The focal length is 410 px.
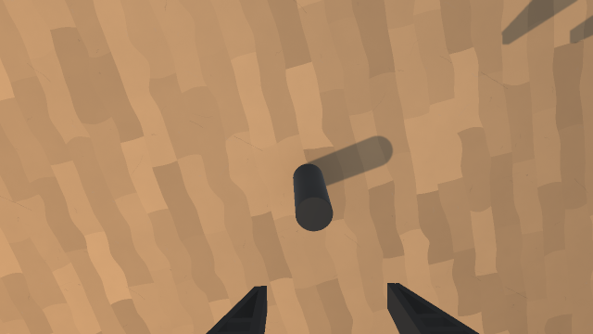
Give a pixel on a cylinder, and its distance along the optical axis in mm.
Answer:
(311, 199), 296 mm

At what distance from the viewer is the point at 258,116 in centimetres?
35.8

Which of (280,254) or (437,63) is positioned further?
(280,254)

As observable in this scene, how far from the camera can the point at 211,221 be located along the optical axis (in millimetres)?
387

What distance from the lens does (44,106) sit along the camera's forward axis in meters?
0.350

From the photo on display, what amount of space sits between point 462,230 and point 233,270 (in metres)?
0.225

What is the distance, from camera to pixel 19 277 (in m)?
0.399

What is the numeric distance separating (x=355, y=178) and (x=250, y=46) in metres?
0.147

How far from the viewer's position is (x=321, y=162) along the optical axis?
37.3 centimetres

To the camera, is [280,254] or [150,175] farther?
[280,254]

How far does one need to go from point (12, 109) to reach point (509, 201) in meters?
0.449

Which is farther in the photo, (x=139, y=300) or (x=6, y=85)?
(x=139, y=300)

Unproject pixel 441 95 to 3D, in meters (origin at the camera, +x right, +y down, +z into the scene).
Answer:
(0.125, -0.062, 0.357)

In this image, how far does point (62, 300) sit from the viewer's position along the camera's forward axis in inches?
16.05

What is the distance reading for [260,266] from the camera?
15.87 inches

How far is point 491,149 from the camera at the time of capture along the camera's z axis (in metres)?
0.374

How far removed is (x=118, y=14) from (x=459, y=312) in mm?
422

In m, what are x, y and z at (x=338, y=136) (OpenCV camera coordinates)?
(0.037, -0.027, 0.366)
